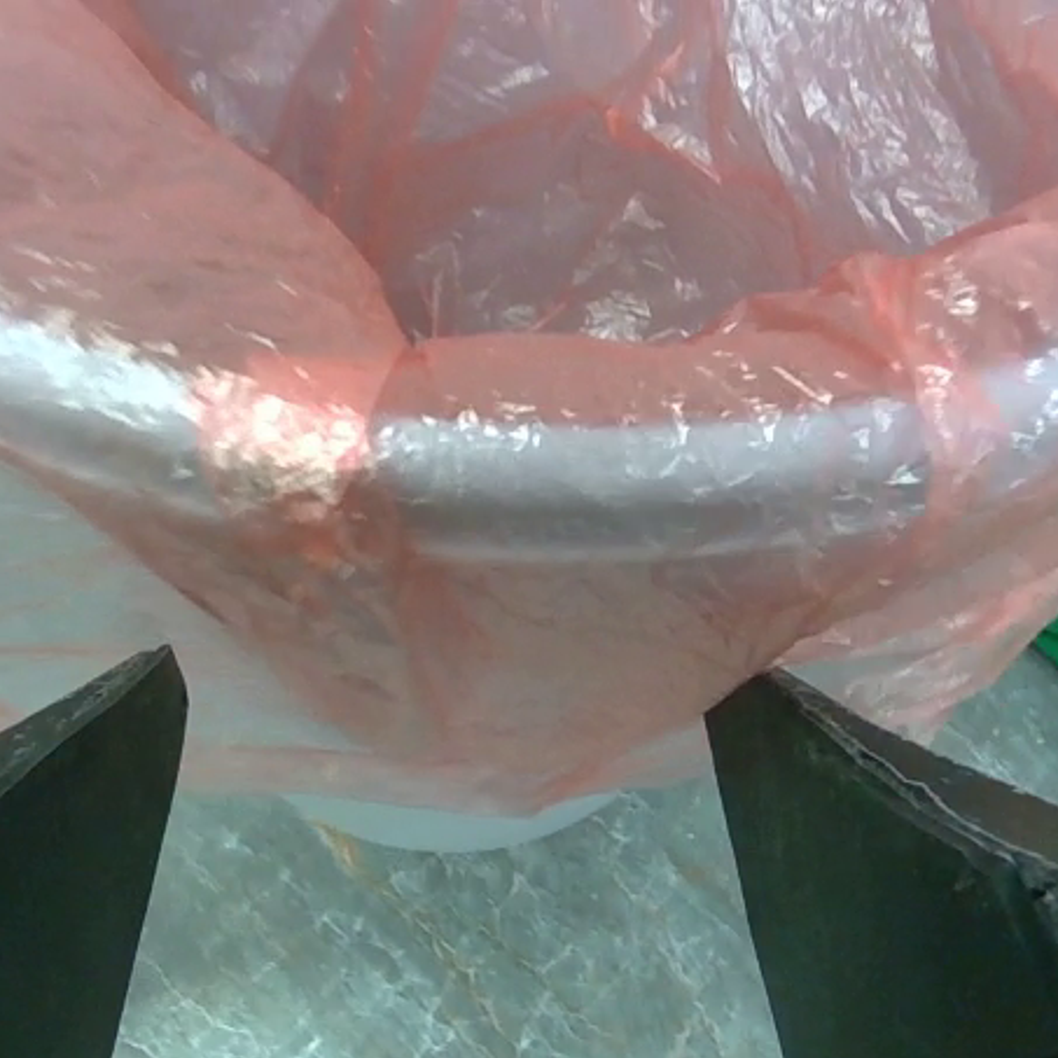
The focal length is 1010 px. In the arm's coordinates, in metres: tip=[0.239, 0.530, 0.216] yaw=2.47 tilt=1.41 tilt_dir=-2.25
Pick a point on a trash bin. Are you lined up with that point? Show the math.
Trash bin: pixel (510, 360)
Where the gripper would land if lowered straight down: (442, 670)
Error right in the picture ≈ 0.003 m
Error up in the picture ≈ -0.002 m
Picture right, in the arm's axes = (cos(yaw), sin(yaw)) = (cos(2.47), sin(2.47)) = (-0.783, 0.622)
Picture up, in the arm's axes = (-sin(yaw), cos(yaw)) = (-0.622, -0.783)
Move = error right * picture right + error up * picture up = 0.003 * (-0.783, 0.622) + (-0.002) * (-0.622, -0.783) = (-0.001, 0.003) m
New position = tip + move = (0.239, 0.530) + (-0.001, 0.003) = (0.238, 0.533) m
Distance to move = sqrt((-0.001)^2 + 0.003^2) = 0.003 m
Lined up (within 0.02 m)? 0.003 < 0.02, so yes
